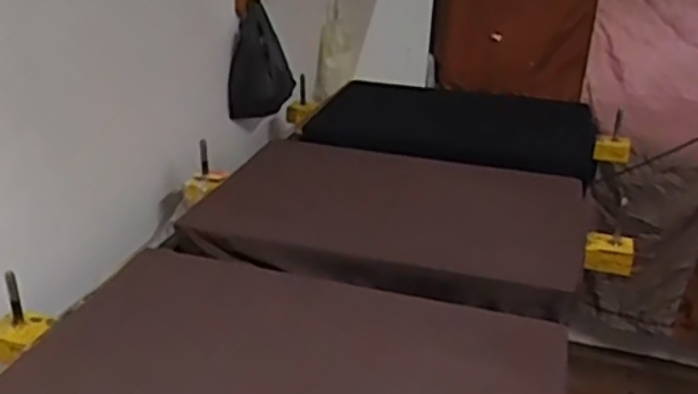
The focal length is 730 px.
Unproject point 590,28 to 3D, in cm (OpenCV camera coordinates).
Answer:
(59.3, -41.3, 178.5)

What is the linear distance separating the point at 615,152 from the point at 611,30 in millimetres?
414

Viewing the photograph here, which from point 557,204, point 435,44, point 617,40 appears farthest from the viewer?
point 435,44

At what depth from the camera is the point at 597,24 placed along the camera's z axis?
1.787 m

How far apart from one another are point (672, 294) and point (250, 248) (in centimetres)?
145.0

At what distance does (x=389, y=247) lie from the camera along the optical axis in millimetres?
1599

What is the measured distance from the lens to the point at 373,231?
1588 millimetres

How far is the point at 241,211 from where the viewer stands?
64.00 inches

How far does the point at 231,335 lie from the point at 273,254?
0.176 meters

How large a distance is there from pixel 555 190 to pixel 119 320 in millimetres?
834

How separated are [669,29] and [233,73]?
1.183m

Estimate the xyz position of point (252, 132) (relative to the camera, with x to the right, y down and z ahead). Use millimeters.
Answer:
(-222, -148, 1694)

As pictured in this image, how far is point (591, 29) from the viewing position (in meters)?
1.800

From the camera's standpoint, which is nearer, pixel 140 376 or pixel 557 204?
pixel 140 376

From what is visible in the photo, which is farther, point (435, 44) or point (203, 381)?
point (435, 44)

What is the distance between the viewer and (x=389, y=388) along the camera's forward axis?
3.061 feet

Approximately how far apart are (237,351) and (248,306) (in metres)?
0.060

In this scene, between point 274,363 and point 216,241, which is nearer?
point 274,363

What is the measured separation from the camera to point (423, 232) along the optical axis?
1.549 meters

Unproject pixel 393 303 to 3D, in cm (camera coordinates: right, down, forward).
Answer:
(5.8, 14.1, 97.1)

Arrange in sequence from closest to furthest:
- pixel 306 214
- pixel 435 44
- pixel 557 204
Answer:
pixel 557 204 < pixel 306 214 < pixel 435 44

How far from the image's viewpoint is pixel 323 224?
160.1 cm

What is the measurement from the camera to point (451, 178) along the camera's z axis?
143.6cm
